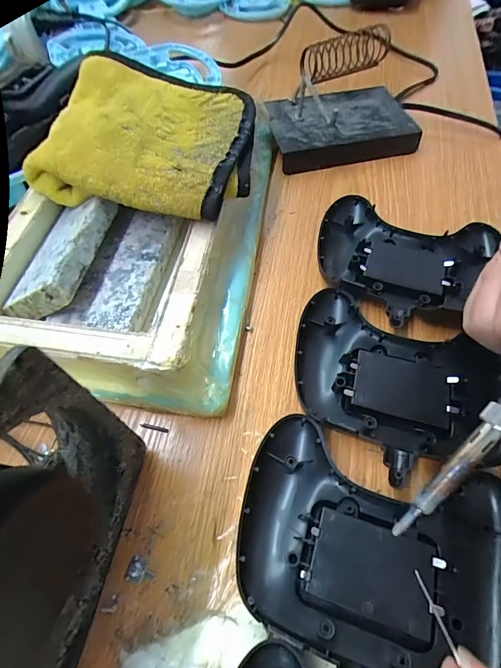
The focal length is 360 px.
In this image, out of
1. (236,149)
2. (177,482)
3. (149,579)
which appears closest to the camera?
(149,579)

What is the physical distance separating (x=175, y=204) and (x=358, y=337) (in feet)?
0.449

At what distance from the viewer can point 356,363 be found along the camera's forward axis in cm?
20.9

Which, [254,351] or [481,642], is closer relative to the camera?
[481,642]

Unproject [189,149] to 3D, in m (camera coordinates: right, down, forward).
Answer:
(-0.042, -0.126, 0.249)

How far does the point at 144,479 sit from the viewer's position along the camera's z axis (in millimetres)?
190

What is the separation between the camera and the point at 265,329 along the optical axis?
9.39 inches

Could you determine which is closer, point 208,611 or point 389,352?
point 208,611

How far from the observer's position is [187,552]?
17.4 cm

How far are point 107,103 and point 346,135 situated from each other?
19.6cm

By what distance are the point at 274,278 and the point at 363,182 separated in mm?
134

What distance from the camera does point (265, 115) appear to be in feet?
1.057

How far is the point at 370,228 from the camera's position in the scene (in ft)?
0.880

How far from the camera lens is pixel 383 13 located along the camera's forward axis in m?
0.501

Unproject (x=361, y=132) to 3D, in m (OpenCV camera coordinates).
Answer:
(0.098, -0.179, 0.323)

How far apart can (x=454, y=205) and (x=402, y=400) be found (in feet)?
0.641

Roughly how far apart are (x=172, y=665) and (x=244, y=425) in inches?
4.18

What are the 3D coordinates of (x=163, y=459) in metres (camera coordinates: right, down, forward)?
(-0.047, 0.068, 0.196)

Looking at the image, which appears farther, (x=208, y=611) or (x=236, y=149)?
(x=236, y=149)

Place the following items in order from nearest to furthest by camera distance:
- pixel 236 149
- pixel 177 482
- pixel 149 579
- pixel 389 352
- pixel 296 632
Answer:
pixel 296 632, pixel 149 579, pixel 177 482, pixel 389 352, pixel 236 149

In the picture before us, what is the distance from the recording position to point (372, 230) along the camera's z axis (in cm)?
26.8

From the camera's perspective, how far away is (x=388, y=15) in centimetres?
51.4

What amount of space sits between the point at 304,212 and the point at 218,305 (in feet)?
0.405
